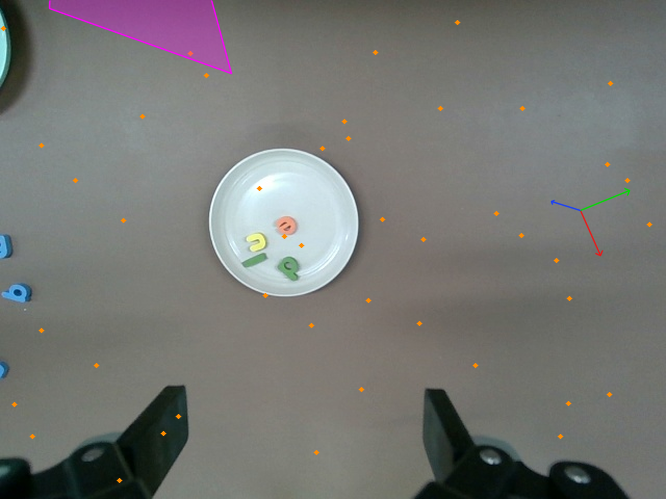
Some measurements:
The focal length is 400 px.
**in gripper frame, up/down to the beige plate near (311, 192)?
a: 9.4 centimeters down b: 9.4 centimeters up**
b

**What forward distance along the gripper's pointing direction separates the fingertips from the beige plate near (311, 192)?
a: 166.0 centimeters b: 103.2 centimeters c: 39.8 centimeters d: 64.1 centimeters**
c

